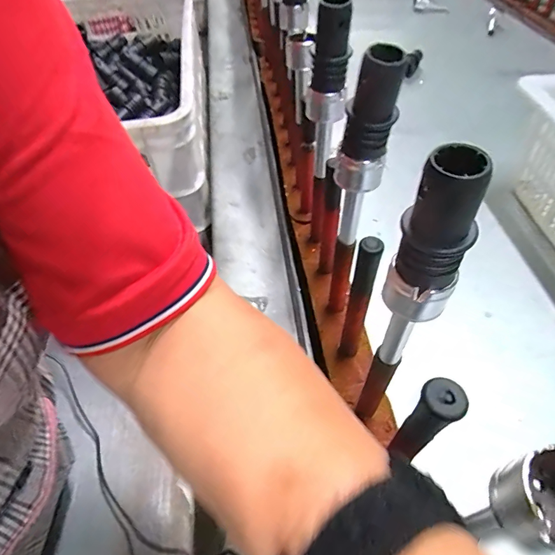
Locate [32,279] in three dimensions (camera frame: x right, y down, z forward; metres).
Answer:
(-0.106, 0.001, 0.176)

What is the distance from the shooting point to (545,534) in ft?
0.44

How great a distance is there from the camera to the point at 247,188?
0.58 meters

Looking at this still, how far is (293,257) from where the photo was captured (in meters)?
0.49

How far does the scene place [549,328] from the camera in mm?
422

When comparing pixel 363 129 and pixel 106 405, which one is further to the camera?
pixel 106 405

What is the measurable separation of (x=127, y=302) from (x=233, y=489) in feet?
0.31

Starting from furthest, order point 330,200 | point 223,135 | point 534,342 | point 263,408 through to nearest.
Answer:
point 223,135 → point 534,342 → point 330,200 → point 263,408

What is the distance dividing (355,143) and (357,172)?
0.075 feet

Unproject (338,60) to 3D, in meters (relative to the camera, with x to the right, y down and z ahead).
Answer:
(0.046, -0.162, 0.303)

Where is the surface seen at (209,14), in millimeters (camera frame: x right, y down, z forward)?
(-180, -696, 1077)

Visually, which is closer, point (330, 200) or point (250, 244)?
point (330, 200)

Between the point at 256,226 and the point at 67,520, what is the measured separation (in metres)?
0.41

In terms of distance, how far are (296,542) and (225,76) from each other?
83.4cm

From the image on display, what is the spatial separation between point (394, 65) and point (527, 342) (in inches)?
13.20

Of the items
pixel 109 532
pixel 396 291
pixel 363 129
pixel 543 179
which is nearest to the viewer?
pixel 396 291

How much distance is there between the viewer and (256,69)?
2.648 feet

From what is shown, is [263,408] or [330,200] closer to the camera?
[263,408]

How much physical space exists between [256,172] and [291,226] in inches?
5.79

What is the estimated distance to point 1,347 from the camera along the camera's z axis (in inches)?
6.77

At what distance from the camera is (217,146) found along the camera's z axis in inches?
25.64

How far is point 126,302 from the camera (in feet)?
0.62

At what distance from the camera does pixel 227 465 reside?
151mm
